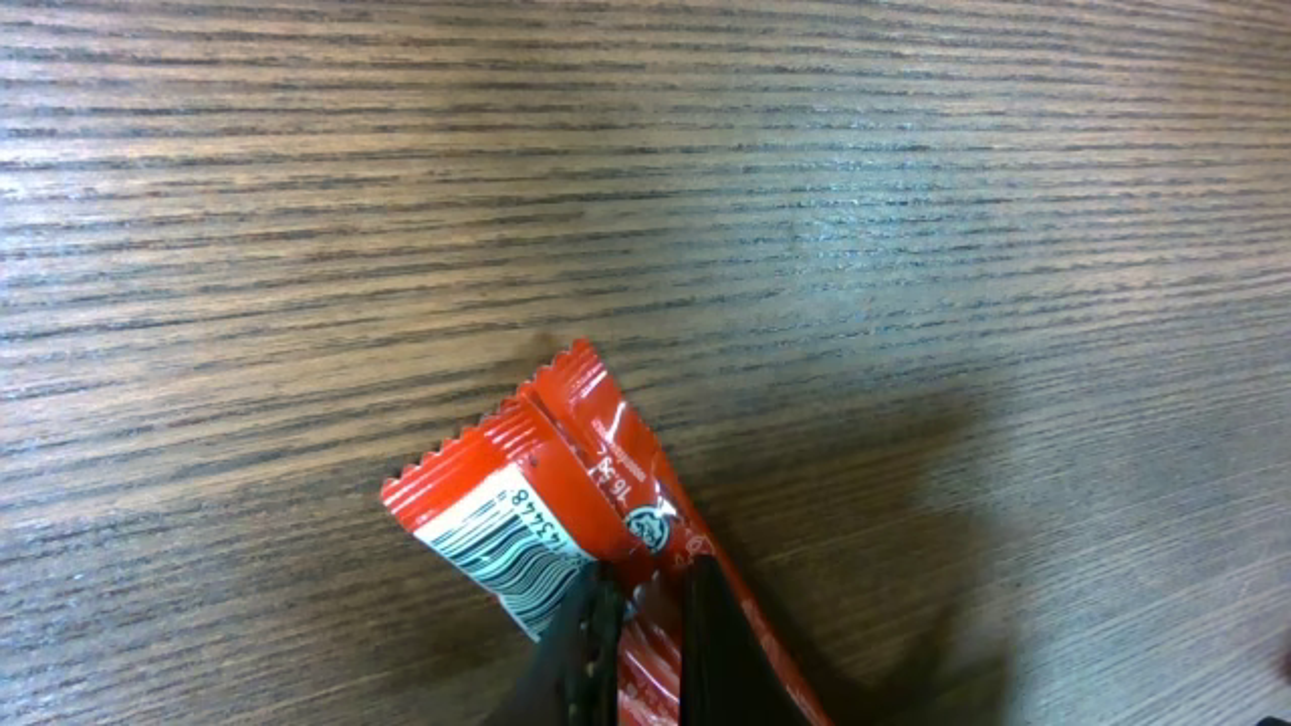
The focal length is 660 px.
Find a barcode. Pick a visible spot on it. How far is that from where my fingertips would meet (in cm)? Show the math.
Where the fingertips would meet: pixel (642, 597), depth ≈ 9.5 cm
Barcode: pixel (499, 535), depth ≈ 8.8 cm
Ahead = object depth - fingertip depth = 8.8 - 9.5 = -0.7 cm
Right of the fingertips ≈ -1.9 cm
Down from the fingertips ≈ -1.1 cm
Total distance = √(ahead² + right² + down²) = √((-0.7)² + (-1.9)² + (-1.1)²) = 2.3 cm
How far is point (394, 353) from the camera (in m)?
0.082
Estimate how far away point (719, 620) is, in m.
0.074
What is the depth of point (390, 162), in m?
0.077
